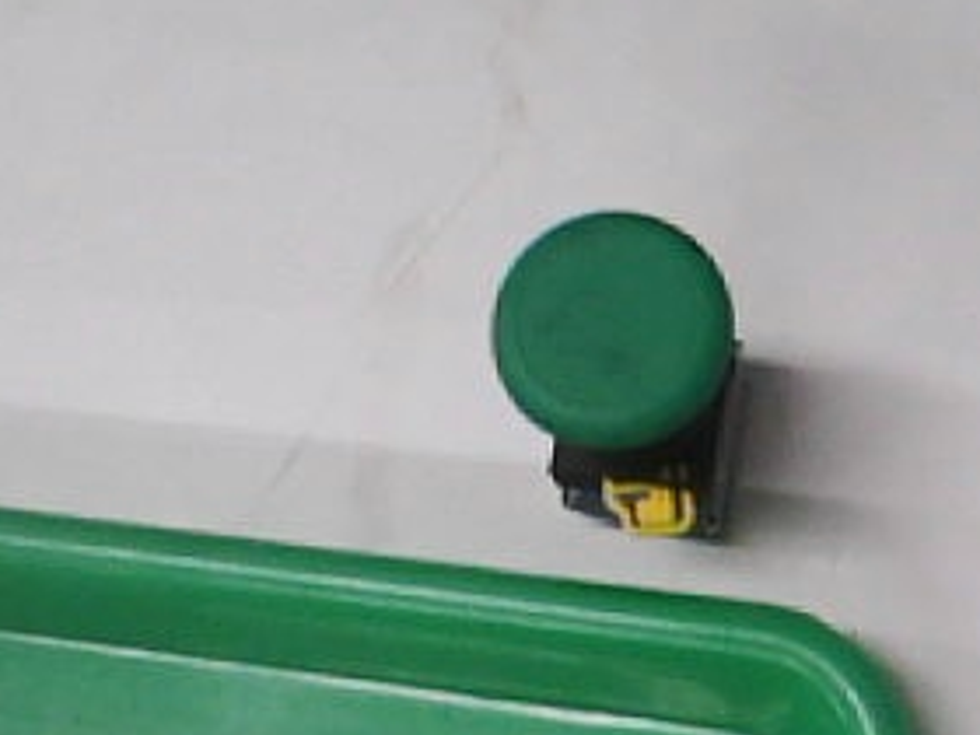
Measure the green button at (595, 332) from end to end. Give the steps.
Physical size ~ 3.7 cm
Opposite edges: (495, 332), (733, 332)
Size in the image = 733 - 495 = 238 px
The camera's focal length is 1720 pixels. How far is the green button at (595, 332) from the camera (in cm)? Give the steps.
Depth = focal length * physical size / size in the image = 1720 * 3.7 / 238 = 26.7 cm
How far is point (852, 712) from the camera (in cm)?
29.6
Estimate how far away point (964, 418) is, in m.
0.336
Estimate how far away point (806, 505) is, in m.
0.333
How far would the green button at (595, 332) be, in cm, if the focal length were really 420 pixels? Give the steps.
Depth = focal length * physical size / size in the image = 420 * 3.7 / 238 = 6.5 cm
